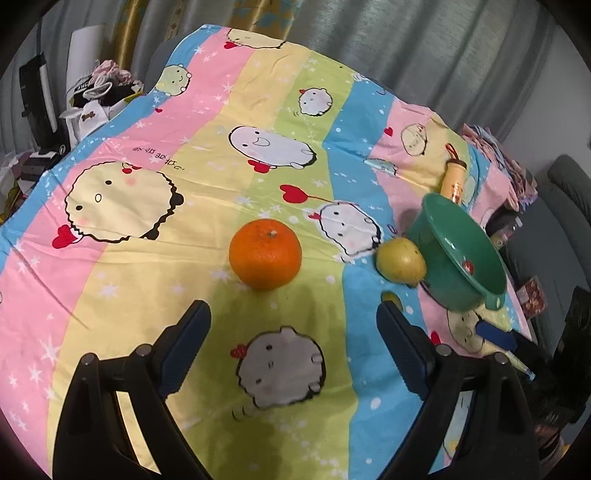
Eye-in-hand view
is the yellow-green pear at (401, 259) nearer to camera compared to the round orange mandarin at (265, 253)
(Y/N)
N
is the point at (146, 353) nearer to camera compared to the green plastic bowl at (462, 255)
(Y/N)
Y
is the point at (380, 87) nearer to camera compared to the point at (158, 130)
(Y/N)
N
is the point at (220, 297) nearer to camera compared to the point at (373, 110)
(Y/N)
Y
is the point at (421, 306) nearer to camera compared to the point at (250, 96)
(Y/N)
Y
